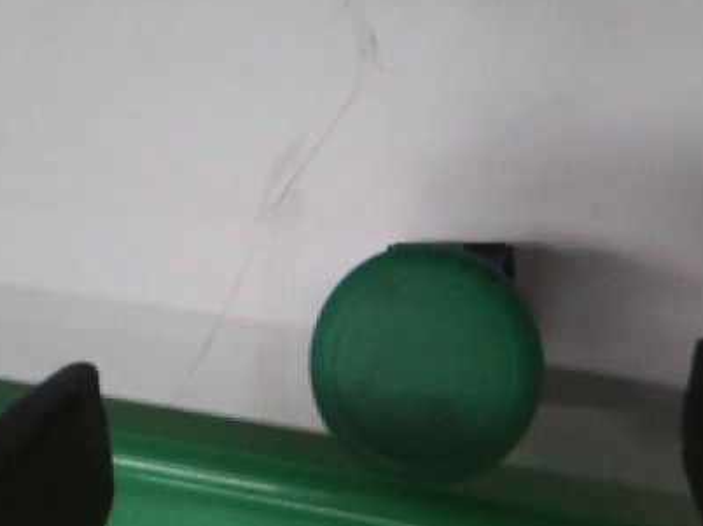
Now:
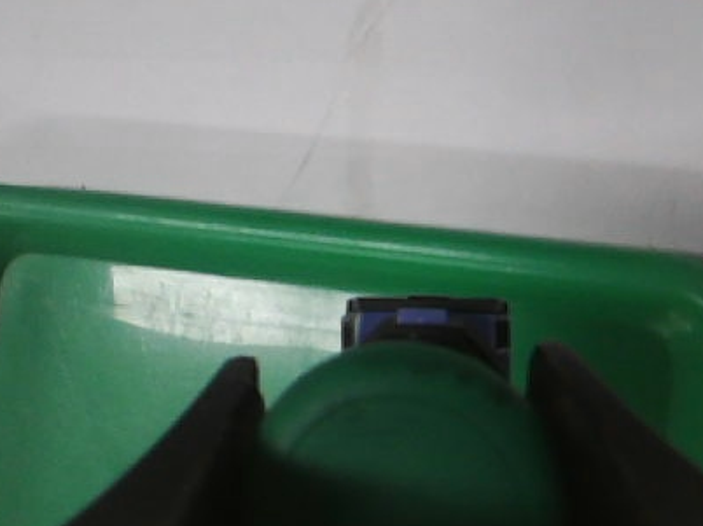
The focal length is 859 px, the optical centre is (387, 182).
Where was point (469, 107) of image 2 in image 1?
hidden
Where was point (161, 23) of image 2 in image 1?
[37, 164]
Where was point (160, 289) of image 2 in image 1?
hidden
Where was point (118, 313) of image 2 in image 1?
out of view
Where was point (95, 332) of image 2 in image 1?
out of view
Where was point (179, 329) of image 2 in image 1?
out of view
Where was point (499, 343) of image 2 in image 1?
moved
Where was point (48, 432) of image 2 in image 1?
out of view
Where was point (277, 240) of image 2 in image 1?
[161, 472]
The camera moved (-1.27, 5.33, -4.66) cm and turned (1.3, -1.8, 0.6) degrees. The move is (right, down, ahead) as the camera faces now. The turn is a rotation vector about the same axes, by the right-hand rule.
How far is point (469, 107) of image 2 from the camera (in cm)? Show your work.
In image 1: hidden, so can't triangulate
Estimated depth ≈ 26.1 cm
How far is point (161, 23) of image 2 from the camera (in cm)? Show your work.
In image 1: (37, 164)
Lens distortion: small
Corrected for the turn = (37, 164) rotated by (-1.3, 1.8, -0.6) degrees = (68, 187)
Disparity in y = 187 − 23 = 164 px
Pixels from centre = 187 − 182 = 5 px
Depth = (focal length × move down − pixels from centre × move ahead) / disparity = (859 × 5.33 − 5 × (-4.66)) / 164 = (4578.47 − (-23.3)) / 164 = 4601.77 / 164 = 28.1 cm
